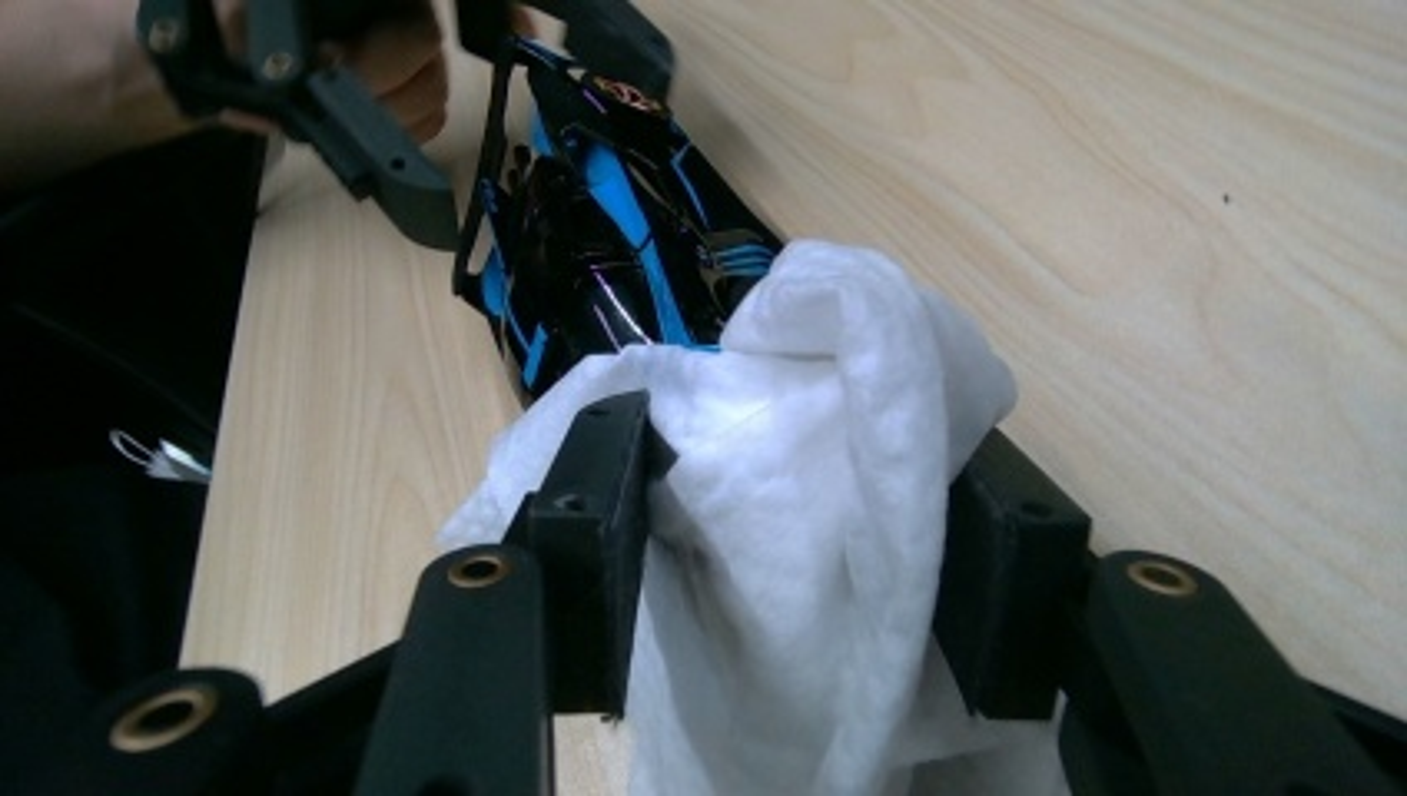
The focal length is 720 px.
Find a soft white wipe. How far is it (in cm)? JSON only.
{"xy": [824, 422], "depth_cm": 8.0}
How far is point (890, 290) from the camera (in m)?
0.08
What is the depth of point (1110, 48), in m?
0.18
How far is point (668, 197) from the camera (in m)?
0.15
